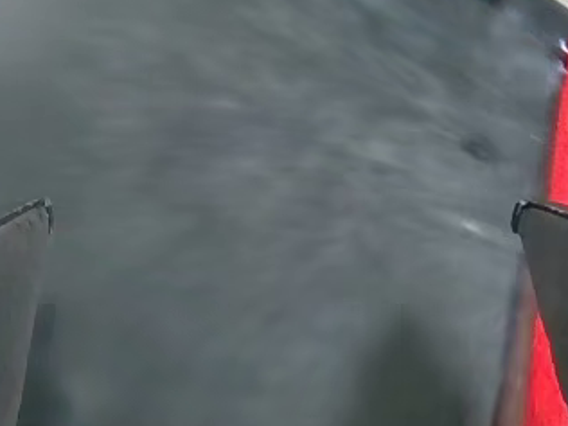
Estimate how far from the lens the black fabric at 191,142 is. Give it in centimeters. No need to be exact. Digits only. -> 15
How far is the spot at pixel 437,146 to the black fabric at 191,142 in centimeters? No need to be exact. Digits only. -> 6
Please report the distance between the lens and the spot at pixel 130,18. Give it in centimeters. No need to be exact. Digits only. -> 16
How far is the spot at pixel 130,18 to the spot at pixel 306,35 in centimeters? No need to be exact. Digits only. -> 4
